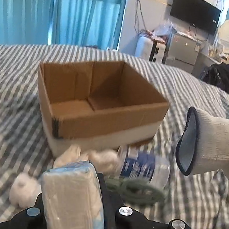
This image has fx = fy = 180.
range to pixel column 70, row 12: 77.7 inches
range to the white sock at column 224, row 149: 5.3 inches
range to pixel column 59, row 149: 10.1 inches
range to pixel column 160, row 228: 2.6 inches
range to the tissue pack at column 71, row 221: 2.1 inches
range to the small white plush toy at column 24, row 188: 7.4 inches
